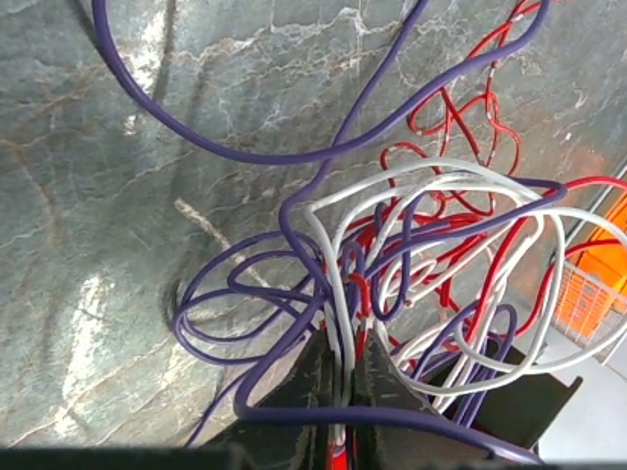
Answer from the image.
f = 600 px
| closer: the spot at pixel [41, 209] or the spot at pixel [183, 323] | The spot at pixel [41, 209] |
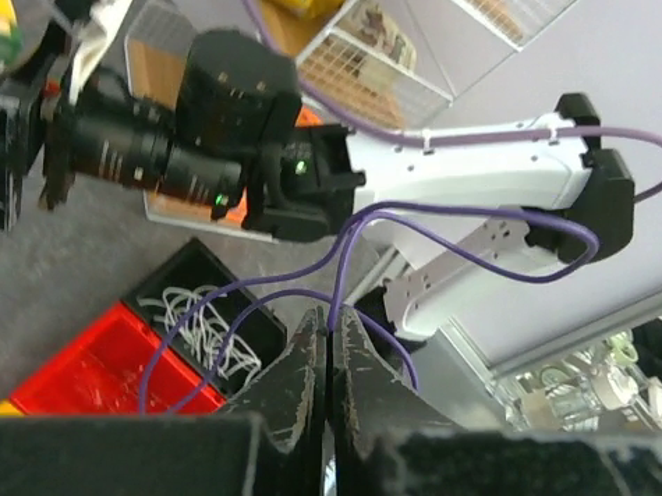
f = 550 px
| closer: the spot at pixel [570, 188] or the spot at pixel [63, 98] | The spot at pixel [63, 98] |
